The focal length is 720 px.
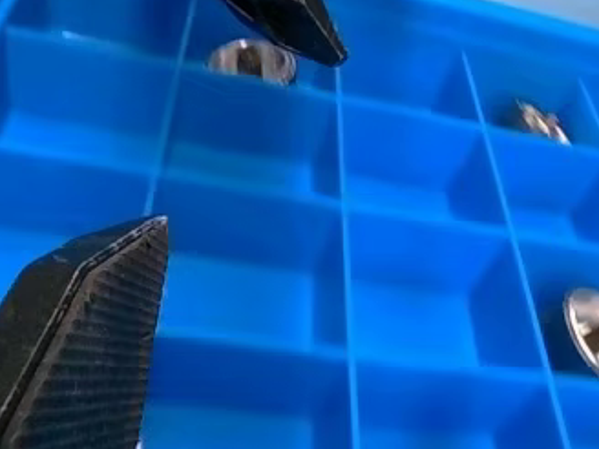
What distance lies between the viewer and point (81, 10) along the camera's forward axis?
0.263 metres

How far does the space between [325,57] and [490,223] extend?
87mm

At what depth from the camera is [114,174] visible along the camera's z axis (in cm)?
19.6

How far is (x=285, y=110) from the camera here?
24.0 cm

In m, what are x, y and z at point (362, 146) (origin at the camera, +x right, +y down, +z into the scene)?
(0.022, -0.027, 0.250)

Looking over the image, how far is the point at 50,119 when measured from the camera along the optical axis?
0.236 m

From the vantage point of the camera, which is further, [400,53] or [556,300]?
[400,53]

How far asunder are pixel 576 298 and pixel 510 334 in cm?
2.7

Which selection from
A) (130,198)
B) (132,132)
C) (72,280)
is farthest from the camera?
(132,132)

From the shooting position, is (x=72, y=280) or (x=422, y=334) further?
(x=422, y=334)

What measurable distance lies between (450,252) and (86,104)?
12.6 centimetres

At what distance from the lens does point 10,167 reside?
7.58 inches

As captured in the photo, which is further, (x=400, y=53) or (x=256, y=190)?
(x=400, y=53)

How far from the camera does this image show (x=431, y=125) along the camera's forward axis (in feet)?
0.802

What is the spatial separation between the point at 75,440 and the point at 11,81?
0.184 metres

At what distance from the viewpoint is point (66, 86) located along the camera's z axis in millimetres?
230

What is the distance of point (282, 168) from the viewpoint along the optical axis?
25.1 centimetres

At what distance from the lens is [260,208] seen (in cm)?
20.9

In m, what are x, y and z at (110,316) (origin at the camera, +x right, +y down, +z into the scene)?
(-0.021, 0.010, 0.082)

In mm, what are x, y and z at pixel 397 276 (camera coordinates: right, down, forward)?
(31, 16, 230)

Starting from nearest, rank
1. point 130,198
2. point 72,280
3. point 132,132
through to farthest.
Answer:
point 72,280 → point 130,198 → point 132,132

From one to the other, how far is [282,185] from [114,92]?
6.3 cm

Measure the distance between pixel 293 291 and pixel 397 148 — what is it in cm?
6.6
